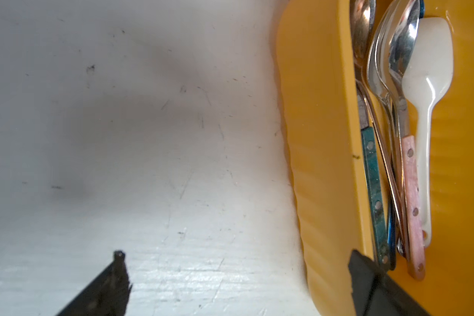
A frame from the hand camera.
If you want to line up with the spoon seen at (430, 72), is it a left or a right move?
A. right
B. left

A

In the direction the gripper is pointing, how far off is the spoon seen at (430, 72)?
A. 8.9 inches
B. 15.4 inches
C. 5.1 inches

C

